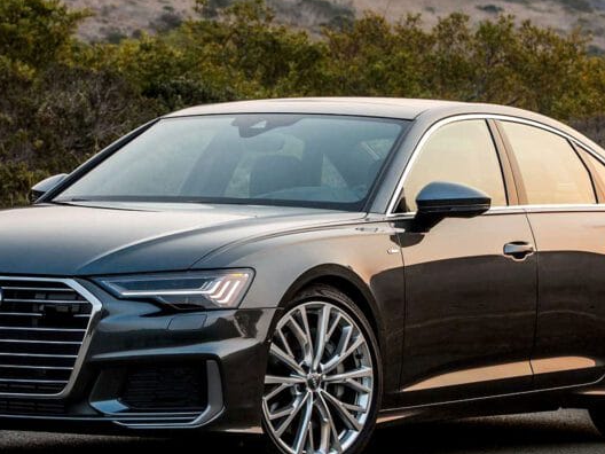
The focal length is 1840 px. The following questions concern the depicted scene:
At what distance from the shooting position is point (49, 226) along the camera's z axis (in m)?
7.66

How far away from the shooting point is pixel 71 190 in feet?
29.4

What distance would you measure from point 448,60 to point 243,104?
48.9 m

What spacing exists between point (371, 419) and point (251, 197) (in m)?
1.20

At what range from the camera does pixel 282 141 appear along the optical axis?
8720 millimetres

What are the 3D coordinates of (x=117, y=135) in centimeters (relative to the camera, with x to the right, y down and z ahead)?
(-317, -156, 3145)

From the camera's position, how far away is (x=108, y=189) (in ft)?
29.0

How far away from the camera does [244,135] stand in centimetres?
885

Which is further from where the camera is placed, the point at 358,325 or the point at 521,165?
the point at 521,165

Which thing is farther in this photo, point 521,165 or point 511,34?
point 511,34

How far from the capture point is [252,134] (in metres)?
8.83

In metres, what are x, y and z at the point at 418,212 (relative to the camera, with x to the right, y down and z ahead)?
(0.52, -0.06, 8.28)

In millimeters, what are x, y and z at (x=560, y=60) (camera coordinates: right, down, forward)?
(8642, -5579, 61942)

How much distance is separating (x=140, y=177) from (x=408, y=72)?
45826 millimetres

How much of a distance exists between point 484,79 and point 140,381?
167 ft

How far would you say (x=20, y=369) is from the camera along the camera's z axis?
721 centimetres

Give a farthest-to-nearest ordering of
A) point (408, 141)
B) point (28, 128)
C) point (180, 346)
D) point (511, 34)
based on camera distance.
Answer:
1. point (511, 34)
2. point (28, 128)
3. point (408, 141)
4. point (180, 346)

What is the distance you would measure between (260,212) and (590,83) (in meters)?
54.6

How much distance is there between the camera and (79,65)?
38.5 meters

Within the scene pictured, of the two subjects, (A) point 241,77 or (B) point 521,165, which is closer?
(B) point 521,165

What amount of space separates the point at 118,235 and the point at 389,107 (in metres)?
2.05

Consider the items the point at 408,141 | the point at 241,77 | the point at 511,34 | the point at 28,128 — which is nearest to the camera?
the point at 408,141

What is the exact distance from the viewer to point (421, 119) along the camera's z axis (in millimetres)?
8818
